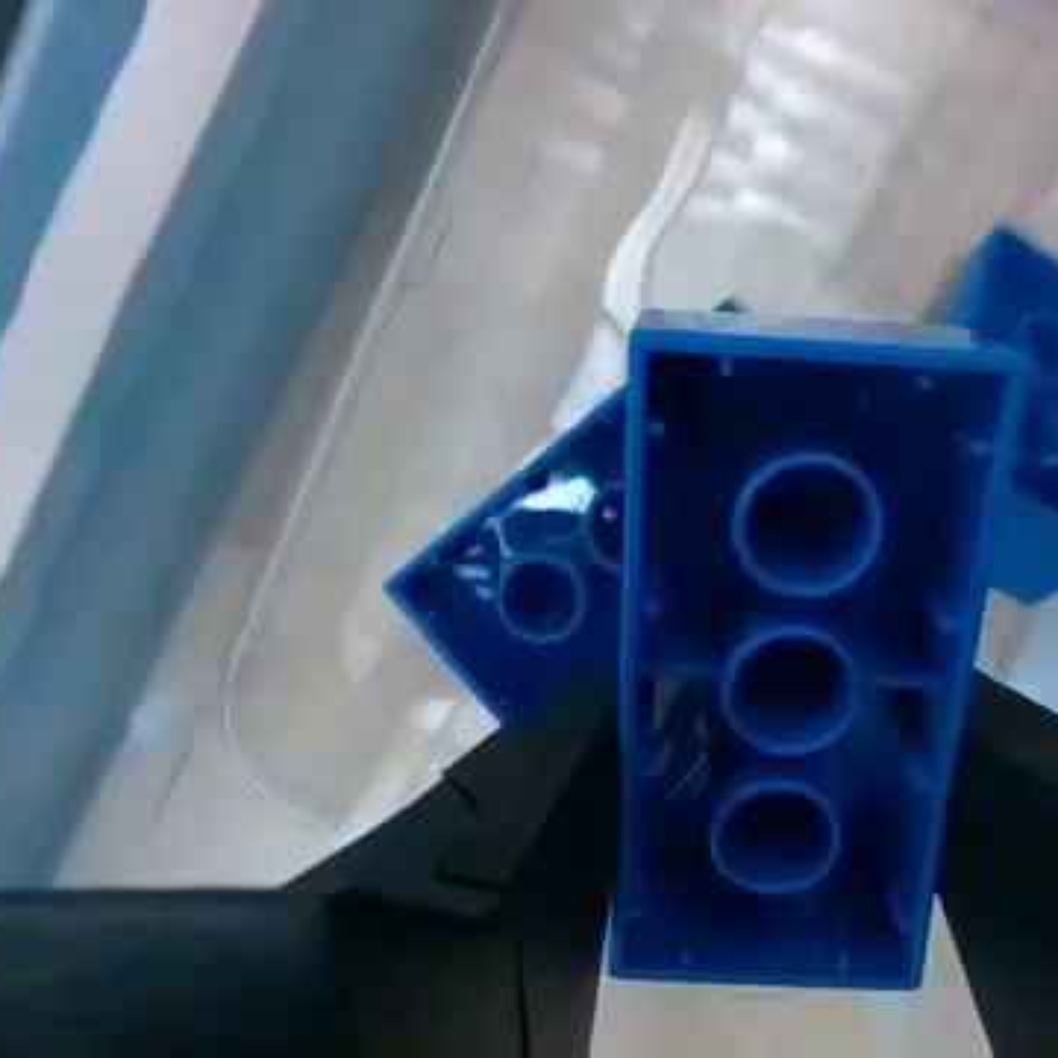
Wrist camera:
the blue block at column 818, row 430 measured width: 30 millimetres.
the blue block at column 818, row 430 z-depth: 82 millimetres.
